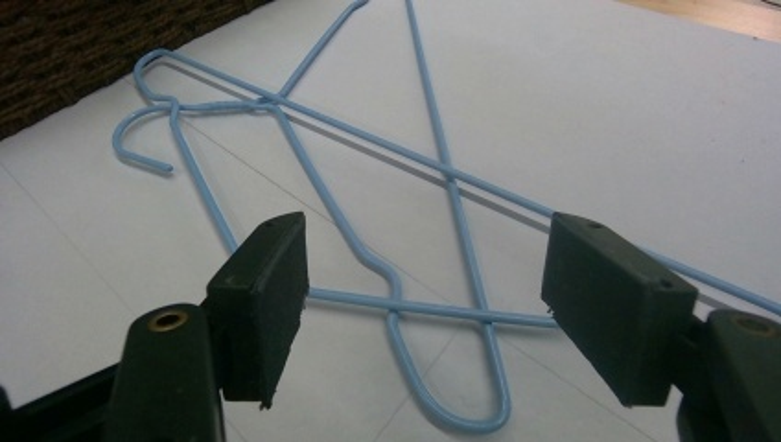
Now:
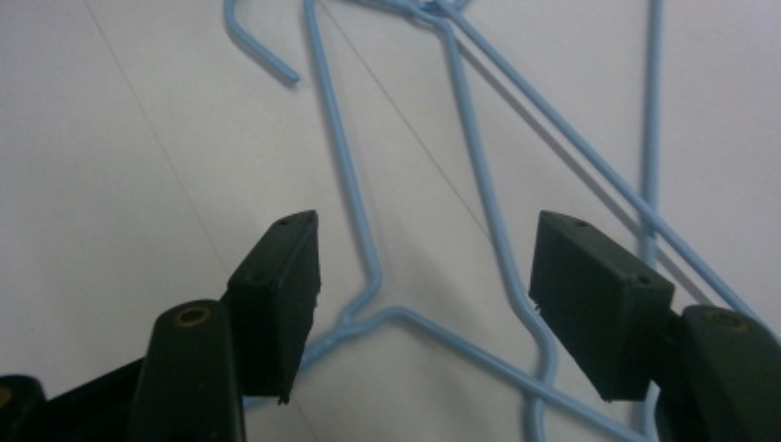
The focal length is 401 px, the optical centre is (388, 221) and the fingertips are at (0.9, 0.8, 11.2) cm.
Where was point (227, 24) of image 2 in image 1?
[117, 152]
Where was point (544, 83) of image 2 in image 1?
[354, 120]
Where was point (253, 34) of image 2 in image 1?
[136, 152]
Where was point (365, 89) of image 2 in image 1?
[224, 161]
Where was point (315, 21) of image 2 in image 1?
[182, 132]
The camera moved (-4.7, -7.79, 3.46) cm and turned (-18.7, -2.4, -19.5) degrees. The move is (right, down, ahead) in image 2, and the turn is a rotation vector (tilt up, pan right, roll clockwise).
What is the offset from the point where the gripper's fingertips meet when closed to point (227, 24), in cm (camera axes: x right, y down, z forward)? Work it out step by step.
In image 1: (117, 152)
Lens distortion: small
With the camera's turn undone = (117, 152) rotated by (18.7, 2.4, 19.5) degrees = (167, -91)
Disparity in y = -91 - 24 = -115 px
Pixels from centre = -91 - 221 = -312 px
Depth = (focal length * move down - pixels from centre * move ahead) / disparity = (401 * (-7.79) - (-312) * 3.46) / (-115) = (-3123.79 - (-1079.52)) / (-115) = -2044.27 / (-115) = 17.8 cm
Right of the camera = (x - centre x) * depth / focal length = (227 - 388) * 17.8 / 401 = -7.1 cm
Down from the camera = (y - centre y) * depth / focal length = (24 - 221) * 17.8 / 401 = -8.7 cm
Offset = (right, down, depth) - fingertips = (-7.1, -8.7, 17.8) - (0.9, 0.8, 11.2) = (-8.0, -9.5, 6.6) cm
Would the fingertips close on that exact spot? no
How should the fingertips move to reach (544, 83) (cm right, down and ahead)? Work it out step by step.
In image 1: (354, 120)
Lens distortion: small
With the camera's turn undone = (354, 120) rotated by (18.7, 2.4, 19.5) degrees = (432, -39)
Disparity in y = -39 - 83 = -122 px
Pixels from centre = -39 - 221 = -260 px
Depth = (focal length * move down - pixels from centre * move ahead) / disparity = (401 * (-7.79) - (-260) * 3.46) / (-122) = (-3123.79 - (-899.6)) / (-122) = -2224.19 / (-122) = 18.2 cm
Right of the camera = (x - centre x) * depth / focal length = (544 - 388) * 18.2 / 401 = 7.1 cm
Down from the camera = (y - centre y) * depth / focal length = (83 - 221) * 18.2 / 401 = -6.3 cm
Offset = (right, down, depth) - fingertips = (7.1, -6.3, 18.2) - (0.9, 0.8, 11.2) = (6.2, -7.1, 7.0) cm
Would the fingertips close on that exact spot? no
